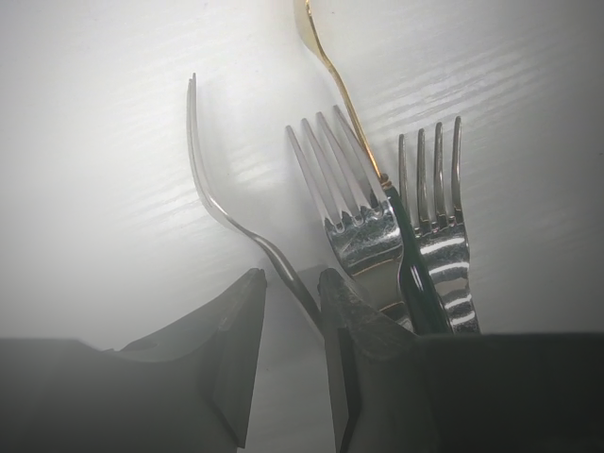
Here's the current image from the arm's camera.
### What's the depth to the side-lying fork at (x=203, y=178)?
14 cm

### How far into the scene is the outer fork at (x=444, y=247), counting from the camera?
14 cm

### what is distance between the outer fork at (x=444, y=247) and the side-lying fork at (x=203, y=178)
9 cm

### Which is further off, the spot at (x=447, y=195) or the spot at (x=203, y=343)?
the spot at (x=447, y=195)

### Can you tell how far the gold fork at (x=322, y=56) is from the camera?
13 cm

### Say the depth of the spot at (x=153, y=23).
13 cm

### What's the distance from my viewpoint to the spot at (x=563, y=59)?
13 cm

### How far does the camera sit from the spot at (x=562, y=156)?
14 cm

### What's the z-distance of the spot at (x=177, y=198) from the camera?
14 cm

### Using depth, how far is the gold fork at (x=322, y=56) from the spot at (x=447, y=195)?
7 cm

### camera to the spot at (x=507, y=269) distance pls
15 cm

